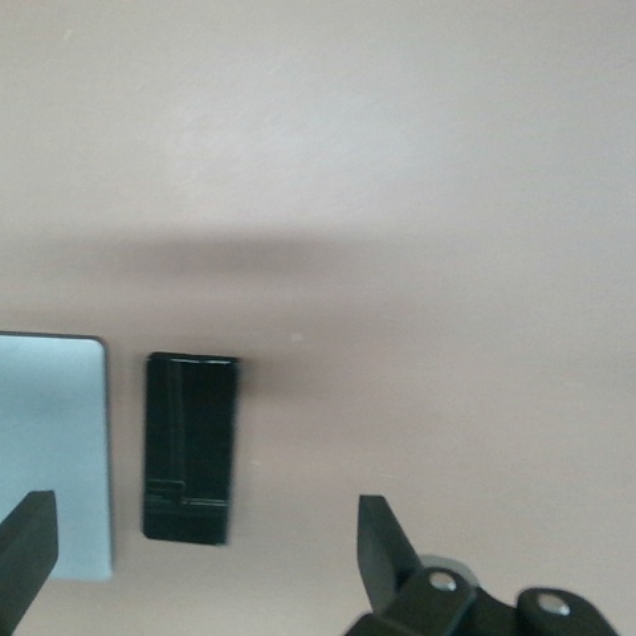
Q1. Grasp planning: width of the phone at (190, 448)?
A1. 7.0cm.

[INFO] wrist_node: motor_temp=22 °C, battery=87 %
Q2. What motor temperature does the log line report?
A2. The log reports a motor temperature of 22 °C.

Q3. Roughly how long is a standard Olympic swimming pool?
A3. 50 metres

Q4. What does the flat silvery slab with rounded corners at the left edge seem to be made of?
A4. It seems to be made of metal.

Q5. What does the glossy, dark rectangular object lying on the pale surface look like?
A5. It looks like a smartphone.

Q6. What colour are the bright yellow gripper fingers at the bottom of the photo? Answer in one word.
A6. Black

